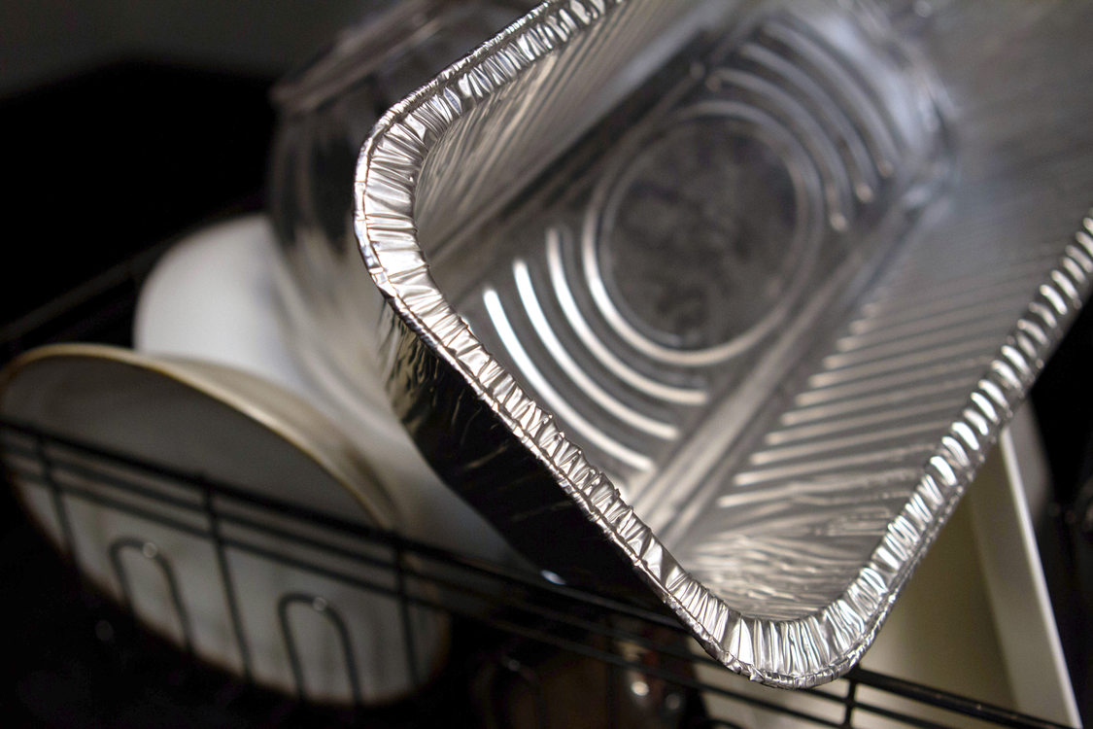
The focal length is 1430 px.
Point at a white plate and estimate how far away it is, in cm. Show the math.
Pixel: (255, 340)
Edges: (169, 252), (510, 560)
Apparent span = √((510 - 169)² + (560 - 252)²) = 460 px
Real span ≈ 18.0 cm
Distance from the camera = focal length × real span / apparent span = 1430 × 18.0 / 460 = 56.0 cm
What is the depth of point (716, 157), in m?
0.594
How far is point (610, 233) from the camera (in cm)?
56.4
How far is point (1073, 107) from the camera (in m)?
0.615
